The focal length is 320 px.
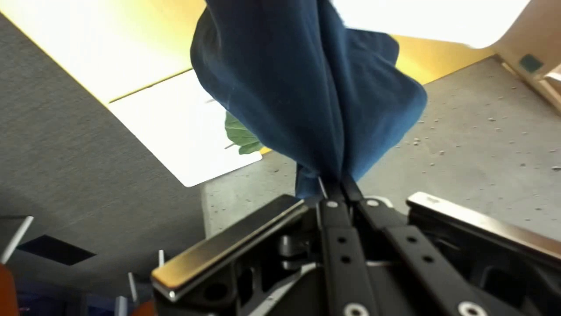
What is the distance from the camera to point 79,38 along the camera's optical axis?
1.592 ft

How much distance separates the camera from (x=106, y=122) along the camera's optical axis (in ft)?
5.14

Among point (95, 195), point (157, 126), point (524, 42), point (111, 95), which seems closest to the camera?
point (524, 42)

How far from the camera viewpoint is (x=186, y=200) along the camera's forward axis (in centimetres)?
223.5

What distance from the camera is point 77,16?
463 mm

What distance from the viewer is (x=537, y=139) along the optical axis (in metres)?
0.59

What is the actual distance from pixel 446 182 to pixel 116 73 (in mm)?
615

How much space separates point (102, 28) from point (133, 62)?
6.9 centimetres

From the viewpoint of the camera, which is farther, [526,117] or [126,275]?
[126,275]

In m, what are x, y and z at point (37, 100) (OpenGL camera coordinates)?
(-1.051, 0.251, -1.389)

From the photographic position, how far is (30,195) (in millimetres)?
1801

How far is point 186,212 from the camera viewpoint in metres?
2.35

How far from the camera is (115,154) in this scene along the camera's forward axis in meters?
1.74

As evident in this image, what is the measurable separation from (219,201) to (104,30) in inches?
16.85

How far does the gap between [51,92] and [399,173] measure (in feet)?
4.76

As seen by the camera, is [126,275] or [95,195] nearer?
[95,195]

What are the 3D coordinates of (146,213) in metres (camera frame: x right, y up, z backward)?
(-0.924, -0.373, -2.215)

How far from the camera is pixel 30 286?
2500 mm

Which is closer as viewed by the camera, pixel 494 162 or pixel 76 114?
pixel 494 162

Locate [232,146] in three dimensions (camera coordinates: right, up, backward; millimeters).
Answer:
(-111, 28, -732)

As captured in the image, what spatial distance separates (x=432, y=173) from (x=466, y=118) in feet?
0.48

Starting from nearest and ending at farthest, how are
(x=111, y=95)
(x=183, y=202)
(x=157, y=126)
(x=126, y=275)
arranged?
(x=111, y=95), (x=157, y=126), (x=183, y=202), (x=126, y=275)

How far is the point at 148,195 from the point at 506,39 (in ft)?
6.74
